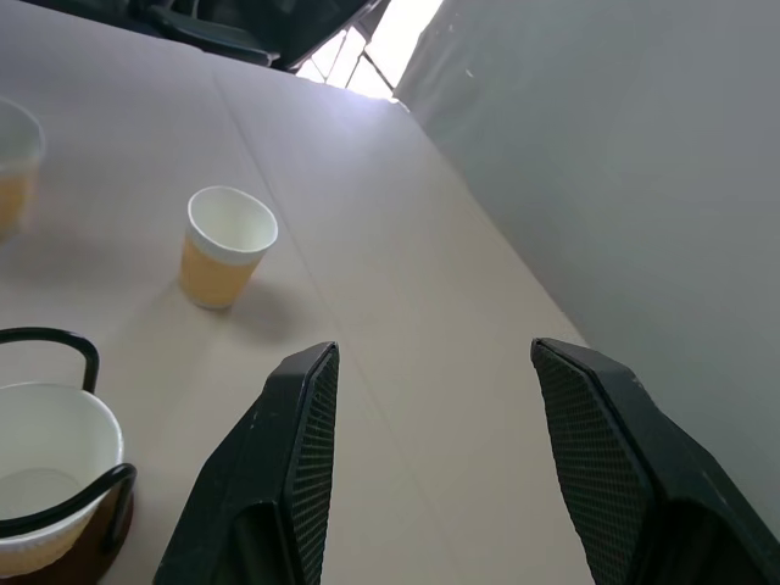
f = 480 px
<question>What would you say the width of the tan-yellow tapered paper cup located at x=232, y=228 is (inches)?</question>
<answer>2.4 inches</answer>
<question>Guess how far the tan-yellow tapered paper cup located at x=232, y=228 is from the lens. (Unit: inches)</question>
<answer>16.0 inches</answer>
<question>How long would the tan-yellow tapered paper cup located at x=232, y=228 be if I held it up to a ruler (inches)?</question>
<answer>3.9 inches</answer>
